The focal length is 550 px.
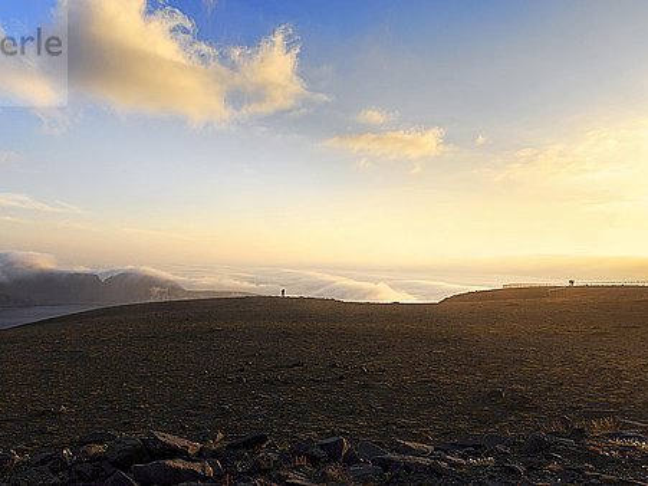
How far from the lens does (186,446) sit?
418 inches

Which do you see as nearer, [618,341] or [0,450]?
[0,450]

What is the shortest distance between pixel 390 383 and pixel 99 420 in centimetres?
1025

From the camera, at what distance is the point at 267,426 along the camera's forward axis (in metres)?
14.7

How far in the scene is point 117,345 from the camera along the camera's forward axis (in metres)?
31.7

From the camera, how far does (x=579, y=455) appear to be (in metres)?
11.2

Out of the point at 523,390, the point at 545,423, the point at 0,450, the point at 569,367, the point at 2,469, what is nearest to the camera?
the point at 2,469

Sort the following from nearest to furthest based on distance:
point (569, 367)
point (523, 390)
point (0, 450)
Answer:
point (0, 450)
point (523, 390)
point (569, 367)

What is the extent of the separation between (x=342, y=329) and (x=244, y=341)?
8.16 metres

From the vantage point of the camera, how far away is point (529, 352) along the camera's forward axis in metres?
28.4

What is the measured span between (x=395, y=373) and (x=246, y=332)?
1589cm

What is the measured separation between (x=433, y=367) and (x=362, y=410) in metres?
8.13

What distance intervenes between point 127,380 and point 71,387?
2143mm

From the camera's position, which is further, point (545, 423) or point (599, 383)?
point (599, 383)

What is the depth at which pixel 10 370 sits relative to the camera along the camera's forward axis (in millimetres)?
24253

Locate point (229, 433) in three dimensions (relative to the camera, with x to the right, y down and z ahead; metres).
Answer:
(-2.46, 4.92, 14.09)

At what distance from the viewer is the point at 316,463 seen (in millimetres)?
10495

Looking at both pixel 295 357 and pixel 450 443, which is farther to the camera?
pixel 295 357

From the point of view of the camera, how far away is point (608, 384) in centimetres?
2079

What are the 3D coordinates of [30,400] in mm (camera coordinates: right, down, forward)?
(-9953, 5357, 18029)

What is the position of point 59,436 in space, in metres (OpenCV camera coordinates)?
(-6.77, 4.96, 13.65)

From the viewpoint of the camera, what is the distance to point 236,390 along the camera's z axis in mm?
19500

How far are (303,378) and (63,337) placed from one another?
23.0m
